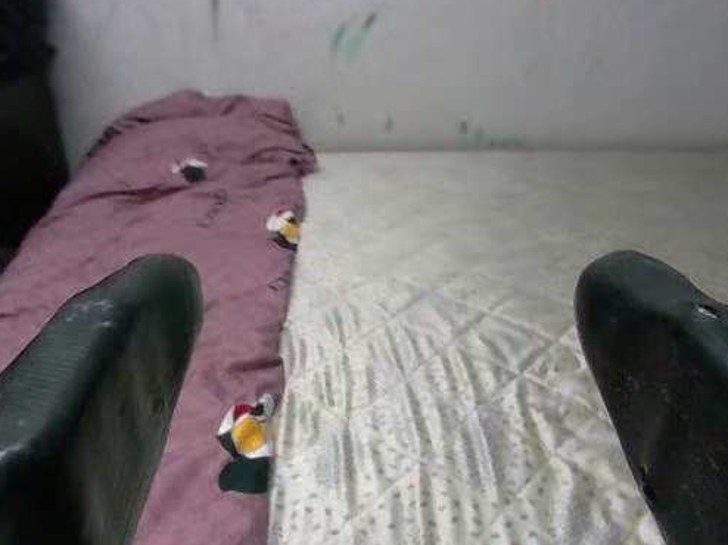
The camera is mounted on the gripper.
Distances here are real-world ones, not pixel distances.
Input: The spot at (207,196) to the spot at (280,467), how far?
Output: 0.623 meters.
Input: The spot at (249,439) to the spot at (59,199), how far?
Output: 0.710 meters.
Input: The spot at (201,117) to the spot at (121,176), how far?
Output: 0.260 meters.
